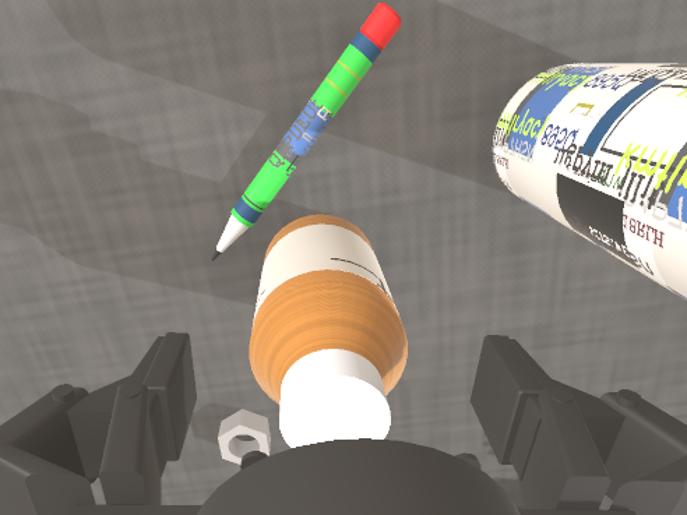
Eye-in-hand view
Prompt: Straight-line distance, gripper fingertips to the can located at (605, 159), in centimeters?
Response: 8.9 centimeters

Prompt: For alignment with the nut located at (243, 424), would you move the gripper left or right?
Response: left

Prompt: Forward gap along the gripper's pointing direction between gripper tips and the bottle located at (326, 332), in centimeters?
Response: 0.6 centimeters

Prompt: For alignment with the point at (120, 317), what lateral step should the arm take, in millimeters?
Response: left by 98 millimeters

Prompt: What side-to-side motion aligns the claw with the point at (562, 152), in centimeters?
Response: right by 6.8 centimeters

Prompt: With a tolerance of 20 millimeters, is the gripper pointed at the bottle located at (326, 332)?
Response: yes

